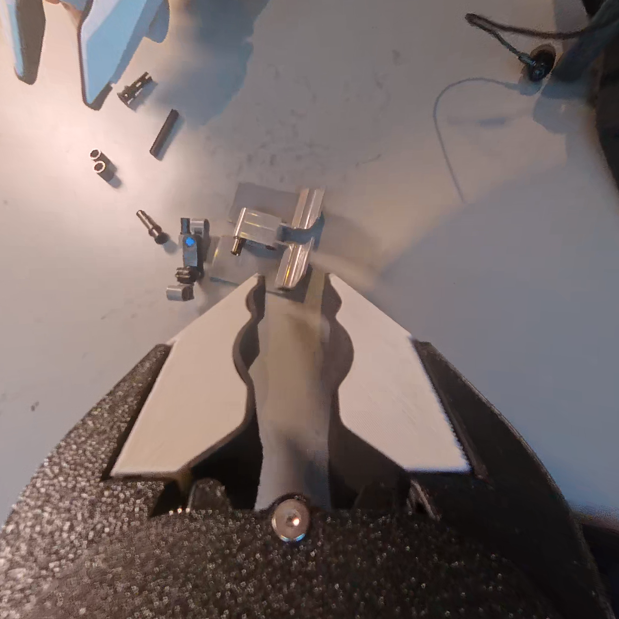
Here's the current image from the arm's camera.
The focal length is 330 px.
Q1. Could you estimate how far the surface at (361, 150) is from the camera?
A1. 182 mm.

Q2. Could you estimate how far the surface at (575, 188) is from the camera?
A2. 164 mm.

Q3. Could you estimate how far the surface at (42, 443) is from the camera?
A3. 158 mm.

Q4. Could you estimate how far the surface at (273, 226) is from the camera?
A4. 163 mm.

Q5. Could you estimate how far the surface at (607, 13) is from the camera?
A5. 144 mm.

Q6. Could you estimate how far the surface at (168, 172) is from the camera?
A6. 191 mm.

